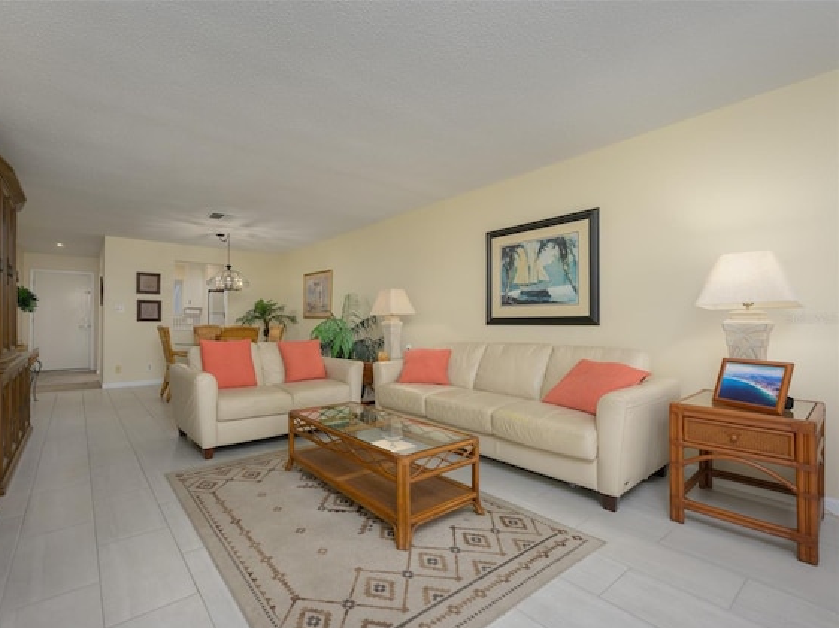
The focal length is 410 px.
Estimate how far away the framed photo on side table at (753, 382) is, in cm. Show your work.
Opposite edges: (717, 377), (789, 389)
Actual size ≈ 36.1 cm
Size in the image = sqrt((789 - 717)^2 + (389 - 377)^2) = 73 px
Distance from the camera = focal length * actual size / size in the image = 410 * 36.1 / 73 = 202.8 cm
